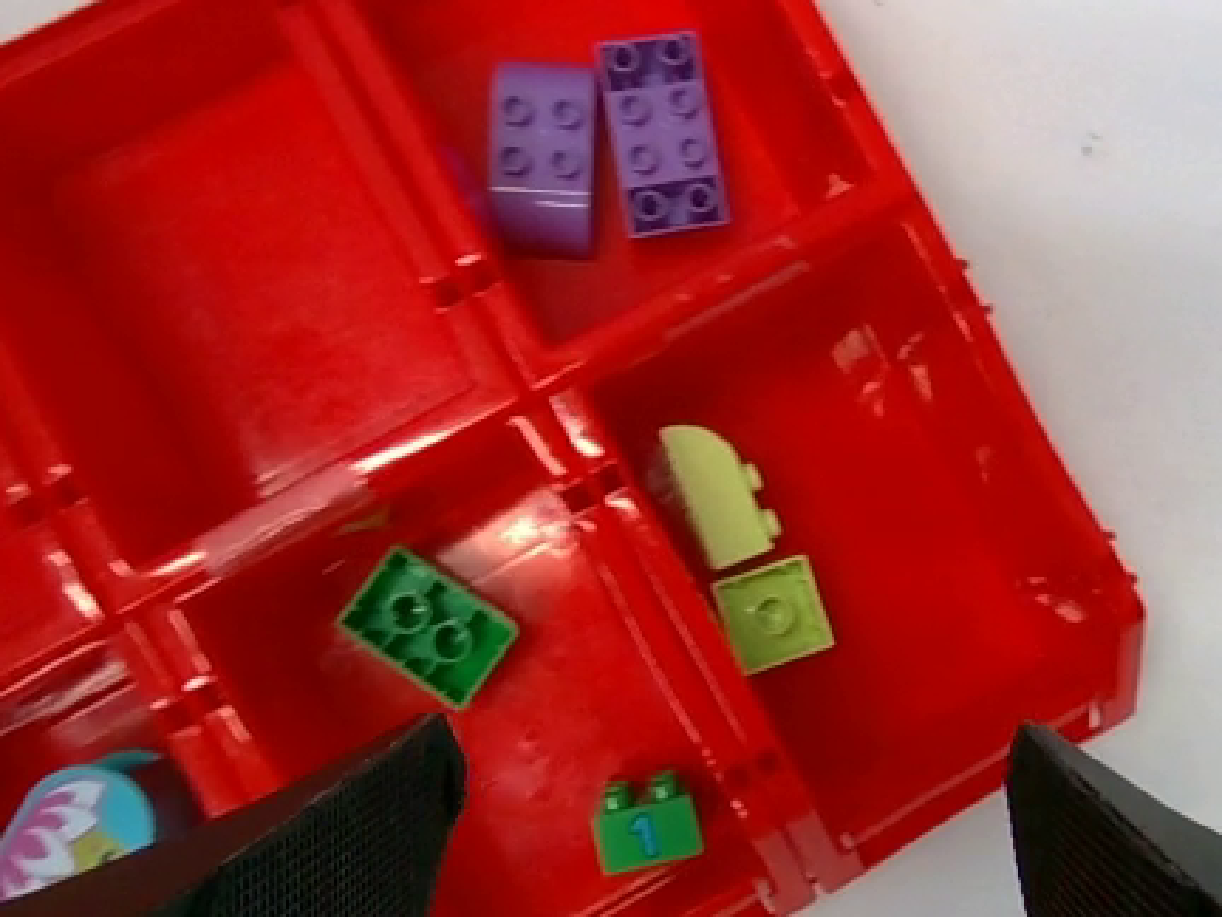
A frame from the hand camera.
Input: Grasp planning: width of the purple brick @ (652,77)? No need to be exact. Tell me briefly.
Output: Approximately 3 cm.
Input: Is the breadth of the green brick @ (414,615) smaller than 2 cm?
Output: No.
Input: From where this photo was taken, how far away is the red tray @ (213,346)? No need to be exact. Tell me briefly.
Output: Somewhere near 36 cm.
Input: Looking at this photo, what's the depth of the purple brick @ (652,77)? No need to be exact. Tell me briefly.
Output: Somewhere near 36 cm.
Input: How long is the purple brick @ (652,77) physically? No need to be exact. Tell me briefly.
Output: Looks like 6 cm.
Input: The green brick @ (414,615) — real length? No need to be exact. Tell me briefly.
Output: Roughly 5 cm.
